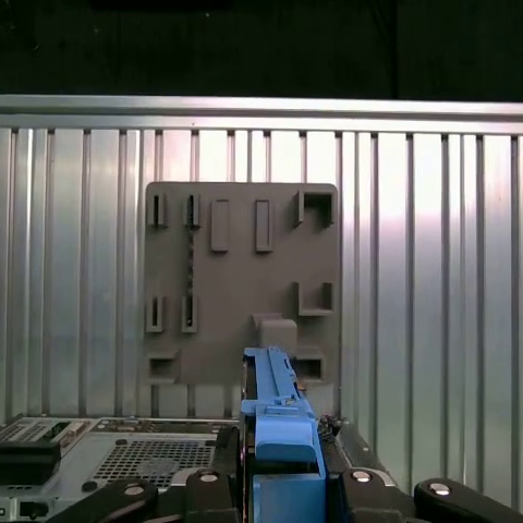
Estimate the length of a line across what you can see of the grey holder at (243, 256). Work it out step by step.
True size ≈ 17.6 cm
Edges: (242, 184), (242, 349)
Apparent size = 349 − 184 = 165 px
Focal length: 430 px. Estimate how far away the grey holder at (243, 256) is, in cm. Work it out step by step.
Depth = focal length × true size ÷ apparent size = 430 × 17.6 ÷ 165 = 45.9 cm
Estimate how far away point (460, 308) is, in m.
0.473
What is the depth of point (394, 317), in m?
0.472
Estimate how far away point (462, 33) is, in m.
1.296
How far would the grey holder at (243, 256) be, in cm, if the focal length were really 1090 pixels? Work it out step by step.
Depth = focal length × true size ÷ apparent size = 1090 × 17.6 ÷ 165 = 116.3 cm
